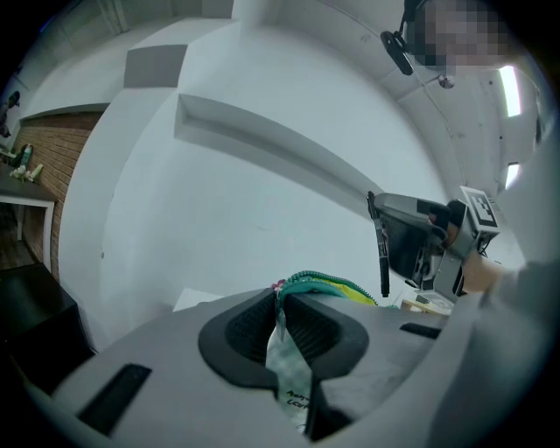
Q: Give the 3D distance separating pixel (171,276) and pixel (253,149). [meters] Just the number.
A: 0.731
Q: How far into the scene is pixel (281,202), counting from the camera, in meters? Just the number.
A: 0.650
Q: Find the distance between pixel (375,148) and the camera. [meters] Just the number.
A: 0.683
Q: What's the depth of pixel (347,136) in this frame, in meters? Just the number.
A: 0.604
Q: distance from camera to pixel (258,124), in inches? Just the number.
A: 20.4
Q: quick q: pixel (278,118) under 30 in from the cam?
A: yes
